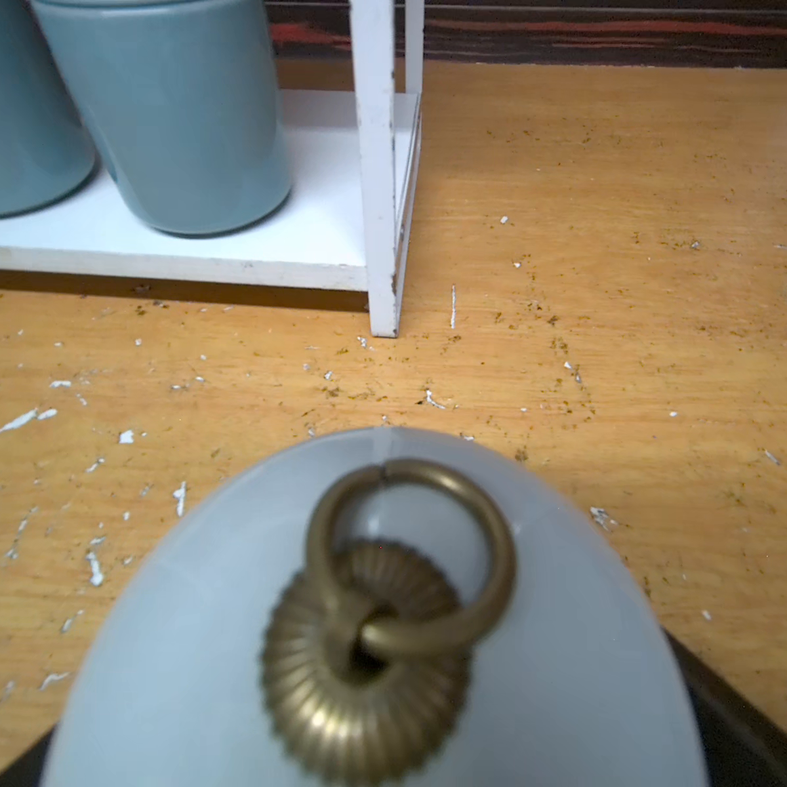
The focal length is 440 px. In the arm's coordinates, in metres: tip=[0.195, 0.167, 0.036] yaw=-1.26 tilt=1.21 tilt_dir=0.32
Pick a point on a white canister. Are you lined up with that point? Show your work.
White canister: pixel (203, 647)
Where the gripper would land if lowered straight down: (399, 681)
Offset right in the image ≈ -0.024 m
Offset up in the image ≈ -0.013 m (measured in the arm's xy plane; from this camera angle, the point appears above the landing spot)
Image right, in the arm's axes = (cos(yaw), sin(yaw)) = (cos(-1.26), sin(-1.26)) = (0.306, -0.952)
Image up, in the arm's axes = (-sin(yaw), cos(yaw)) = (0.952, 0.306)
Move = offset right × image right + offset up × image up = -0.024 × (0.306, -0.952) + (-0.013) × (0.952, 0.306) = (-0.020, 0.019) m
Target = tip + move = (0.195, 0.167) + (-0.020, 0.019) = (0.175, 0.186) m
Length of the move = √((-0.020)² + 0.019²) = 0.028 m
Lined up (within 0.02 m)? 0.028 ≥ 0.02, so no
